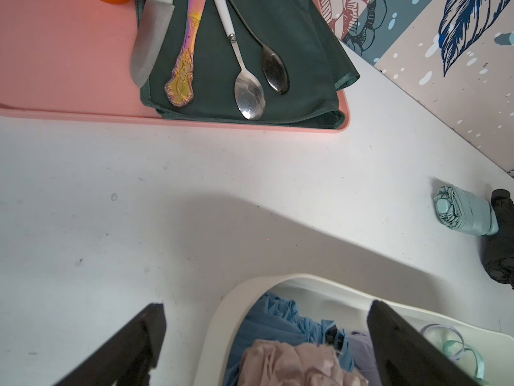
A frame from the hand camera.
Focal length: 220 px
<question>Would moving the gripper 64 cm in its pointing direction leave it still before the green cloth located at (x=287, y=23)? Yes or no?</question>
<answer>No.</answer>
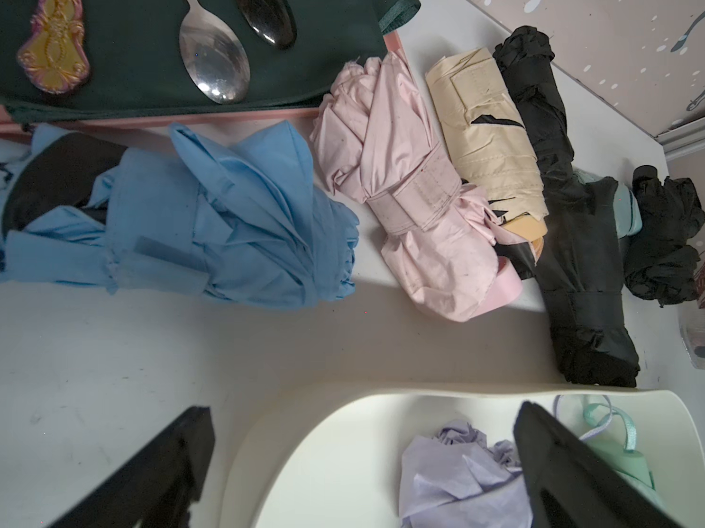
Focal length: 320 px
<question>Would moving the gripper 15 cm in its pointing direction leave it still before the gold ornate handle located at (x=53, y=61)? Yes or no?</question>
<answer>No.</answer>
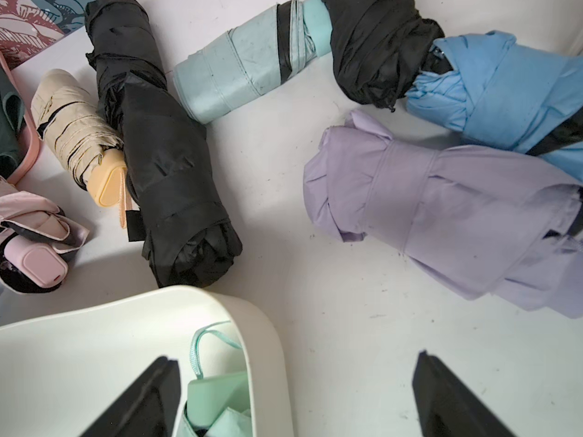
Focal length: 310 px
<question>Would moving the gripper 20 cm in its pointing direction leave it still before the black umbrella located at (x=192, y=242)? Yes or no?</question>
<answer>No.</answer>
